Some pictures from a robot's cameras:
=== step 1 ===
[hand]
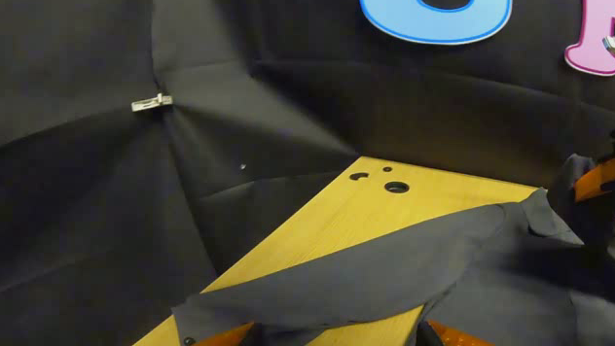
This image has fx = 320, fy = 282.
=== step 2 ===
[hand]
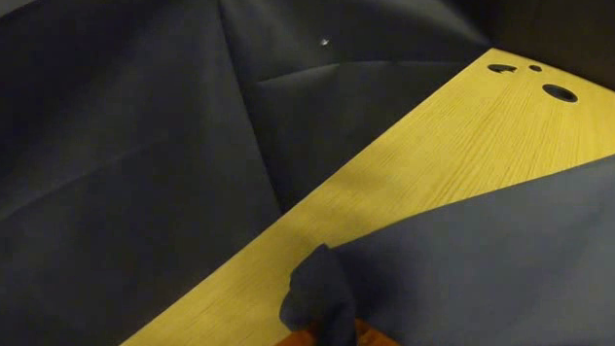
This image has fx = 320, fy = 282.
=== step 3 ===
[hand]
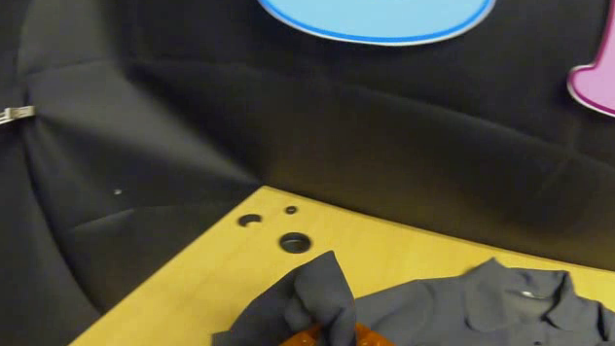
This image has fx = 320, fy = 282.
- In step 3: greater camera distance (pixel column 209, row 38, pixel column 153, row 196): Pixel column 153, row 196
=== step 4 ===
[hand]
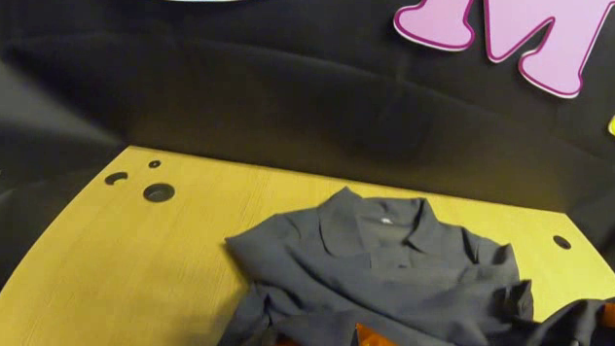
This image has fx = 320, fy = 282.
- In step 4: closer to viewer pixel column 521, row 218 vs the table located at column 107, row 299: The table located at column 107, row 299
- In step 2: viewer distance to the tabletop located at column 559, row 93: 315mm
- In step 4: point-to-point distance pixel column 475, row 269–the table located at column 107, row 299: 500mm
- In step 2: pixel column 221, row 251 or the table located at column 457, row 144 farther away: Pixel column 221, row 251
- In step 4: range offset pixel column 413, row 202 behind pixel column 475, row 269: 141mm
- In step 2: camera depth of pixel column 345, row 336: 119mm
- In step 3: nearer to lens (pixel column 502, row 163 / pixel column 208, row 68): Pixel column 502, row 163
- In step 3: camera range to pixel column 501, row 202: 392mm
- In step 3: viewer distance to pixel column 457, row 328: 307mm
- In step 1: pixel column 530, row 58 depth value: 421mm
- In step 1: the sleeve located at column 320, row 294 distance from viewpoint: 366mm
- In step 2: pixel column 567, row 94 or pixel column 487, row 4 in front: Pixel column 567, row 94
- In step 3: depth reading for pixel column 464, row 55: 294mm
